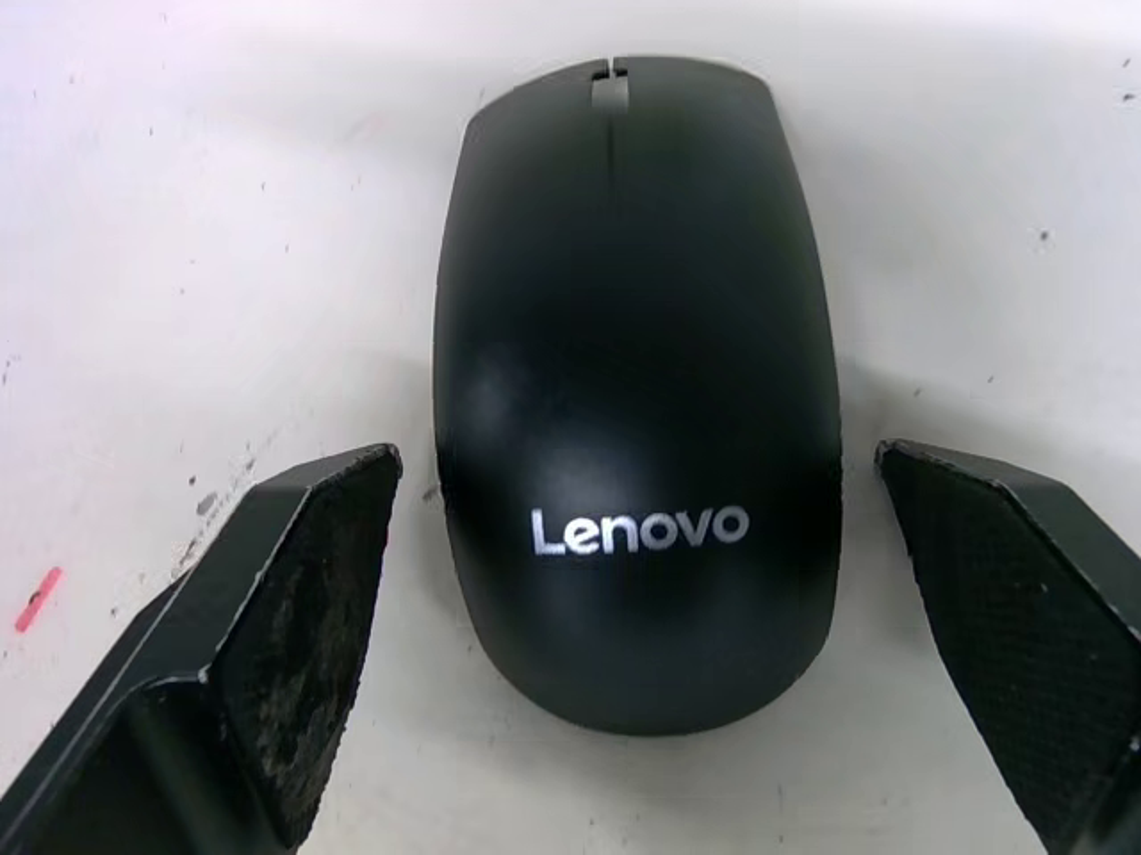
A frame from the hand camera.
**Tell me the distance from the viewpoint to the mouse seen at [635, 396]. Use m.**
about 0.085 m

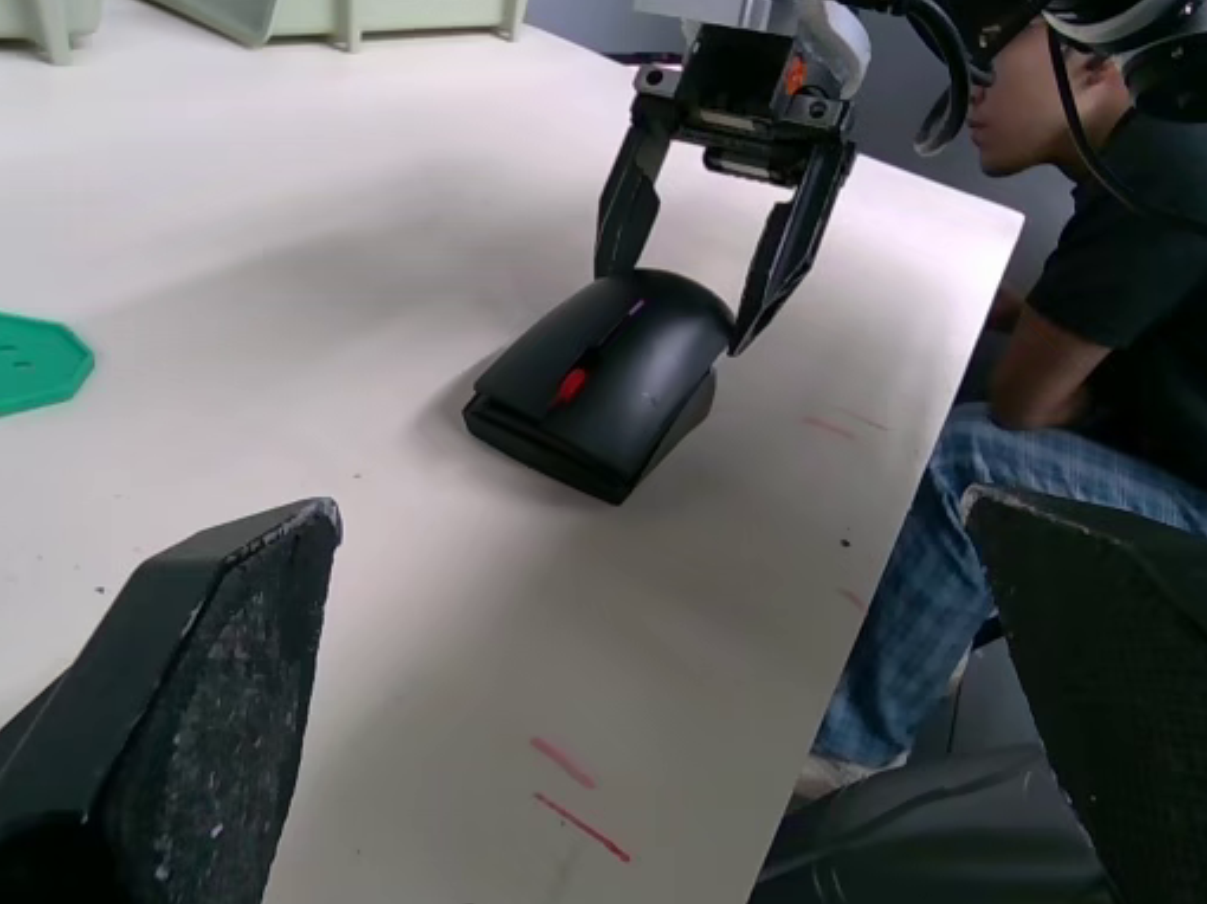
**Tell me the distance from the viewpoint to the mouse seen at [604, 384]. Use m.**
about 0.274 m

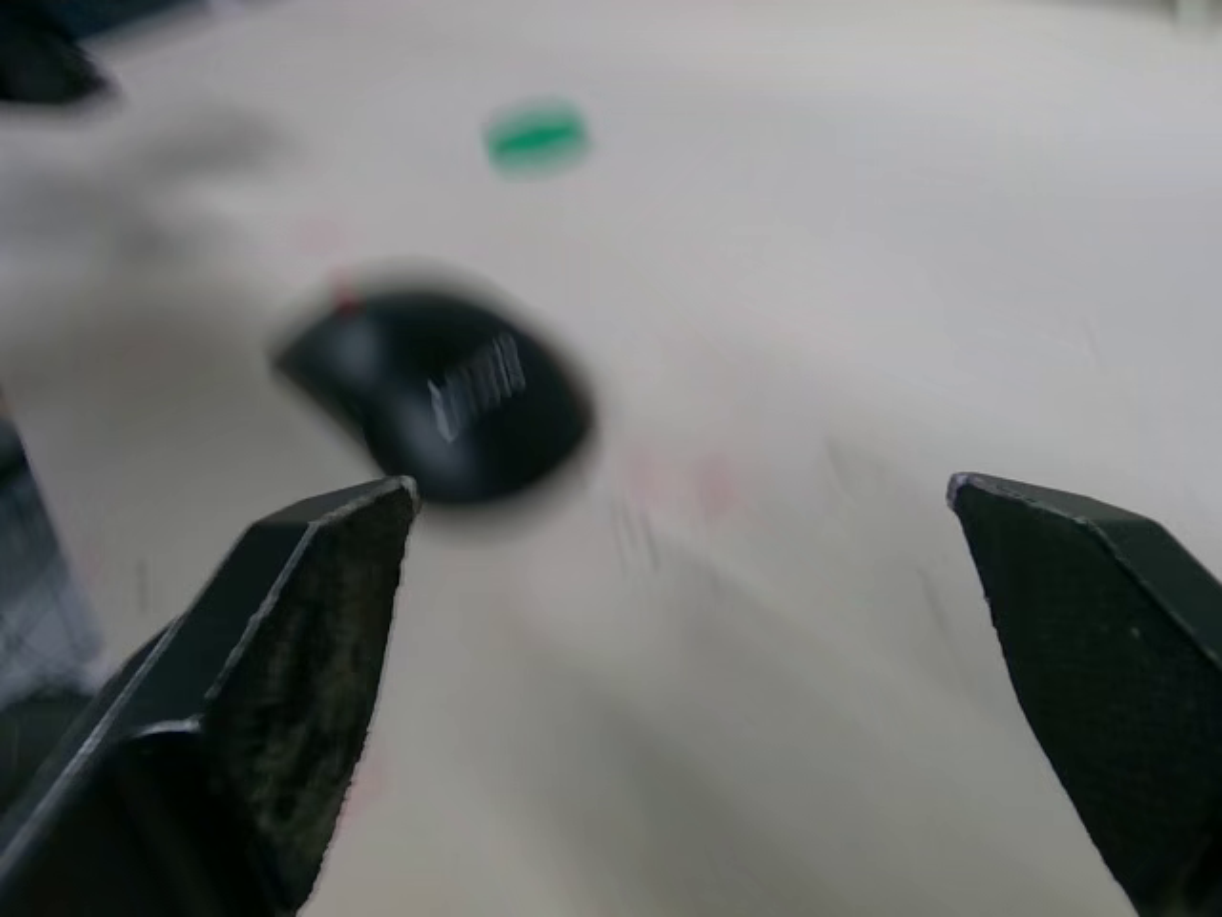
**Tell me the distance from the viewpoint to the mouse seen at [461, 402]. Use m.**
about 0.191 m

